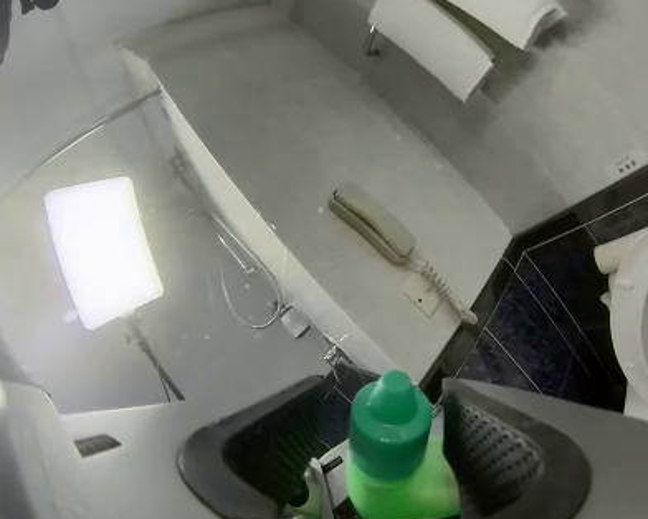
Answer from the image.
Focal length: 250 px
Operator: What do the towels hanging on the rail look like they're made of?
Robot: White fabric
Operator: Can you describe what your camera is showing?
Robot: It shows a bathroom seen at a tilt, with a phone handset on the wall, white towels on a rail, a large mirror, part of a toilet, dark floor tiles, and a green bottle between the gripper's fingers.
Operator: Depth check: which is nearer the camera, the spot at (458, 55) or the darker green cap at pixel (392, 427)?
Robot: The darker green cap at pixel (392, 427) is closest.
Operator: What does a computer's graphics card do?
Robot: It produces the images that get shown on a screen.
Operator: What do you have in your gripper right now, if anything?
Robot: The green bottle is between my gripper's fingers, though I can't tell if they've closed firmly on it.
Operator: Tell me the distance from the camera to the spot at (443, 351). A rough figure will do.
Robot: The camera is 51 cm from the spot at (443, 351).
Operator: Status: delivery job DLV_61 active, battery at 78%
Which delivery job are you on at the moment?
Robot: DLV_61
